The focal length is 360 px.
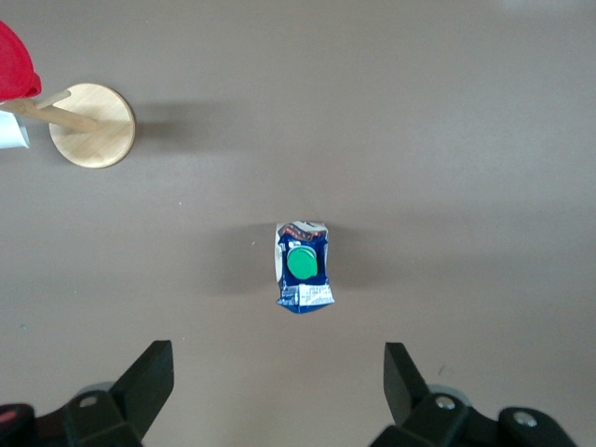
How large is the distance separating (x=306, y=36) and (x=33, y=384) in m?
0.717

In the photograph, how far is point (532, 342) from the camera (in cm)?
60.9

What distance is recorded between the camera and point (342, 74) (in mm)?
547

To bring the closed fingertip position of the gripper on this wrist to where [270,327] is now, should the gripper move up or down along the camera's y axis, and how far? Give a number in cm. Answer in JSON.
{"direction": "down", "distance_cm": 10.3}

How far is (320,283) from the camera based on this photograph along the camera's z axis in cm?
38.9

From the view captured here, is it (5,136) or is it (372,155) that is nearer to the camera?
(5,136)

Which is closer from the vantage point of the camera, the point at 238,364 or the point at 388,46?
the point at 388,46

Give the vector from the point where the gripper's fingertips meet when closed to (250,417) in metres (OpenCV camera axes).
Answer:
(-0.076, 0.265, 0.452)

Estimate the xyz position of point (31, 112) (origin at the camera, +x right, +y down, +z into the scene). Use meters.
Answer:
(-0.300, -0.128, 0.398)

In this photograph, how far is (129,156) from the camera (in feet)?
1.828

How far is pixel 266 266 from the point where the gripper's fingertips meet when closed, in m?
0.422

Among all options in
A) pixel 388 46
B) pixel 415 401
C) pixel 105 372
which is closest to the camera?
pixel 415 401

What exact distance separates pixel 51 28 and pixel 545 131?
76.9 cm

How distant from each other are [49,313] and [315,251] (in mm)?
482

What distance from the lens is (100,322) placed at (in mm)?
590

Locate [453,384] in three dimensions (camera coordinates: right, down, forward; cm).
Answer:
(26.1, 26.9, 61.5)

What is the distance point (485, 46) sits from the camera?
1.791 feet

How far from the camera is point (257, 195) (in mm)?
569

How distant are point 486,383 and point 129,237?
645mm

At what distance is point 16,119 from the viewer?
1.380 ft

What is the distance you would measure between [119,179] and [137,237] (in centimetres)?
9.6

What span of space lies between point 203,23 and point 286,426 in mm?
664

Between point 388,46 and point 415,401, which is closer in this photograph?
point 415,401

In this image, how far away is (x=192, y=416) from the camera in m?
0.615

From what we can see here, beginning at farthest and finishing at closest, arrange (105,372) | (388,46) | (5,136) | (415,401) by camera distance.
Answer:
(105,372), (388,46), (5,136), (415,401)

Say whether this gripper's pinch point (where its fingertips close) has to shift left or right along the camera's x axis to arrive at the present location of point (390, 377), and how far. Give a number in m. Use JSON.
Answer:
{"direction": "right", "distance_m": 0.045}

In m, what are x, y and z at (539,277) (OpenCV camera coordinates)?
(0.396, 0.084, 0.594)
